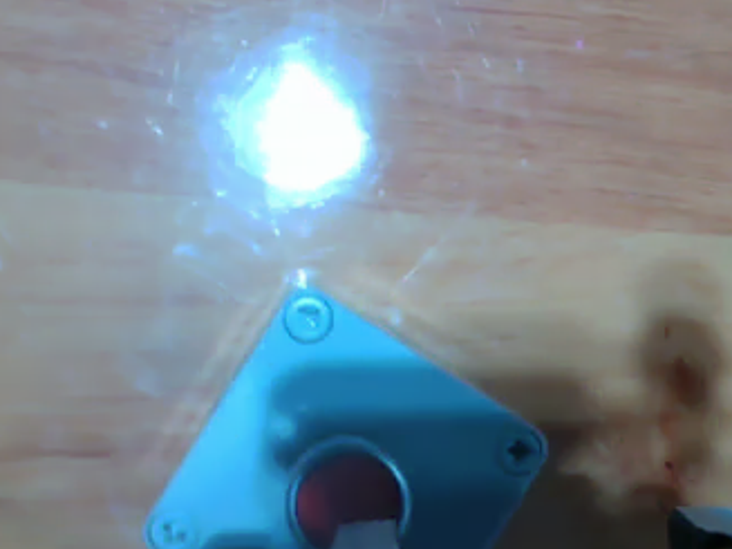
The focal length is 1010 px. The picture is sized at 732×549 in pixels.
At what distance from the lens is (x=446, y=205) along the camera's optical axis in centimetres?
32.7

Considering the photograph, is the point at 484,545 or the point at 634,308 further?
the point at 634,308

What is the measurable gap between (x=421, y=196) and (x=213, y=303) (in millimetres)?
75

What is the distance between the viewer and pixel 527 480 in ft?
0.80

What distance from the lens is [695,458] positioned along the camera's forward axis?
1.097ft

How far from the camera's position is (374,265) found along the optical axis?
0.33m

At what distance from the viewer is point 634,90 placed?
331mm

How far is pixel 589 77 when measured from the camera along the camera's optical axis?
1.083 ft

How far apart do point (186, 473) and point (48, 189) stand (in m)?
0.12

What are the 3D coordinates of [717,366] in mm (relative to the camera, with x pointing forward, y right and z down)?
(335, 116, 30)

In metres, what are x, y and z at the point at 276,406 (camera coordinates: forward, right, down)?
(0.240, -0.021, 0.031)

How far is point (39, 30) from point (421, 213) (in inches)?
5.20

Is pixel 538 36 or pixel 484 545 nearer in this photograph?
pixel 484 545

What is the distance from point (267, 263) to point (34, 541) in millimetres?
115

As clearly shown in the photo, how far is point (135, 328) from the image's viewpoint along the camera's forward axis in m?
0.32

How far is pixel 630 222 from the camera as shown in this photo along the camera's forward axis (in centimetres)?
33.2

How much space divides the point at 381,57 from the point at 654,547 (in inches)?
7.20

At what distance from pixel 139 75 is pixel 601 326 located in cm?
16.8

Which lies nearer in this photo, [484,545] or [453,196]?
[484,545]

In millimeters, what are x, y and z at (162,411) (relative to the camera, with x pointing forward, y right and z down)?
(322, -65, 44)

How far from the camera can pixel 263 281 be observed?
323 millimetres
